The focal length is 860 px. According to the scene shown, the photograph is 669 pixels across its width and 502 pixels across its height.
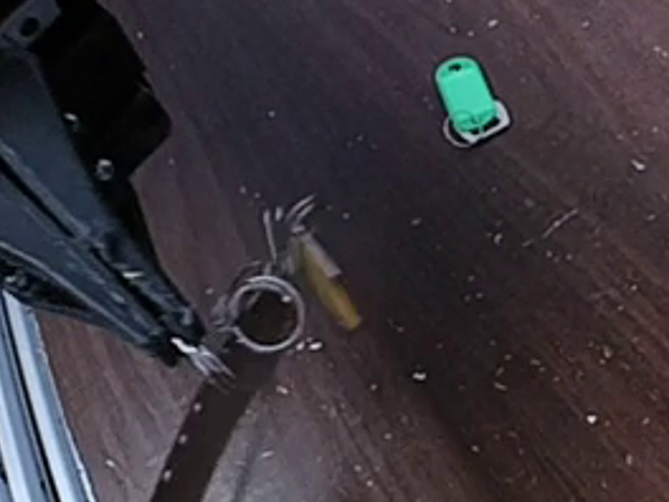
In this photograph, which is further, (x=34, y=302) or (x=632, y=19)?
(x=632, y=19)

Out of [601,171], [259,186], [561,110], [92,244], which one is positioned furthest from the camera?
[259,186]

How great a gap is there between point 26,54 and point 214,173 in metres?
0.247

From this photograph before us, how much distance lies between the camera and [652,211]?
0.344 metres

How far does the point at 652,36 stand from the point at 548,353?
0.172 metres

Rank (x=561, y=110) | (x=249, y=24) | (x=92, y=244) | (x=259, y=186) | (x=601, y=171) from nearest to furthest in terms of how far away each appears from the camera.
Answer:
(x=92, y=244) < (x=601, y=171) < (x=561, y=110) < (x=259, y=186) < (x=249, y=24)

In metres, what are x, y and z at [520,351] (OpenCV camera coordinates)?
(0.073, 0.040, 0.335)

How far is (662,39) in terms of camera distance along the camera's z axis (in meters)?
0.388

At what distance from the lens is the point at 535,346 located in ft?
1.095

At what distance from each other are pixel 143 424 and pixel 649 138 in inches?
10.32

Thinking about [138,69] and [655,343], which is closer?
[138,69]

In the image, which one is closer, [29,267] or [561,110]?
[29,267]

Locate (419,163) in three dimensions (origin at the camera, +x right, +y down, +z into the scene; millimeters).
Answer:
(40, -41, 402)

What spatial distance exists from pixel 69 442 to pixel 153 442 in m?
0.048

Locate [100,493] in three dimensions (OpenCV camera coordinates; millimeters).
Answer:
(-107, 110, 374)

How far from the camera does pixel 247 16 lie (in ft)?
1.667

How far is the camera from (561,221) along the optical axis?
0.358 meters

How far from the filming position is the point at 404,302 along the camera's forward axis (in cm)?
36.7

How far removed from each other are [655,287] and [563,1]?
174mm

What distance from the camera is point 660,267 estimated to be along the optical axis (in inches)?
13.01

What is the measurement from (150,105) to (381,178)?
0.570ft

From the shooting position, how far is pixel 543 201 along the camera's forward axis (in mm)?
366

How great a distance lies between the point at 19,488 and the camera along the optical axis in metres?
0.390
